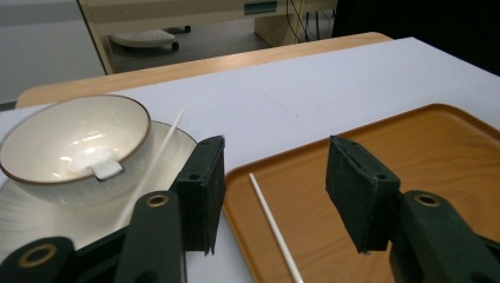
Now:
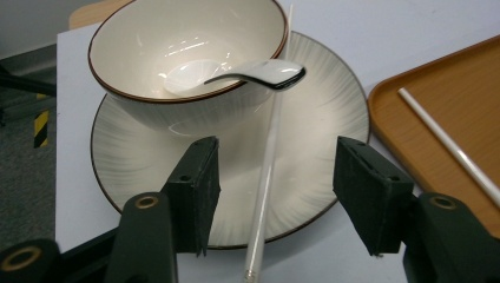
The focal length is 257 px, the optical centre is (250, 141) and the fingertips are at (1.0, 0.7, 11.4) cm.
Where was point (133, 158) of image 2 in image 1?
[32, 229]
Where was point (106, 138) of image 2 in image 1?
[5, 214]
